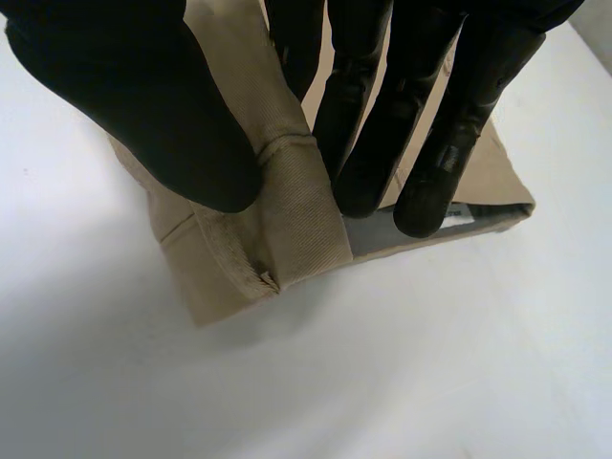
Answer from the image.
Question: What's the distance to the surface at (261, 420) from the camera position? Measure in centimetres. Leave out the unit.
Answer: 16.5

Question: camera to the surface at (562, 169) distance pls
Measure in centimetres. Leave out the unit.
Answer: 39.5

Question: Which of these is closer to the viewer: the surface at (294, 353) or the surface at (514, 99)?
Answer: surface at (294, 353)

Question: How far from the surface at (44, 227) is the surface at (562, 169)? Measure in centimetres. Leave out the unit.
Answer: 45.5

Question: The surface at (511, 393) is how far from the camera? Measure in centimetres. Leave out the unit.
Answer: 24.0

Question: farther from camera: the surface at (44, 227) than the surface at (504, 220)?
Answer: Nope.

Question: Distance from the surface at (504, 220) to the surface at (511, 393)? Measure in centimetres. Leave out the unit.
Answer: 12.3

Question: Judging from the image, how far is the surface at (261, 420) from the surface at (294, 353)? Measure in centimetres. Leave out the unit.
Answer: 3.3

